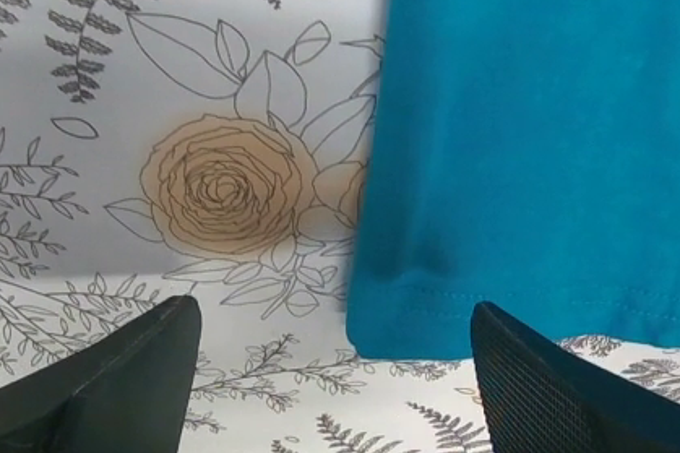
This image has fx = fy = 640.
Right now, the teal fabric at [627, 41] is 90 mm from the gripper tips.
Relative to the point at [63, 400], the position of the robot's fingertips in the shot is higher.
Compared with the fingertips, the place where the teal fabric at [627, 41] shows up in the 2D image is higher.
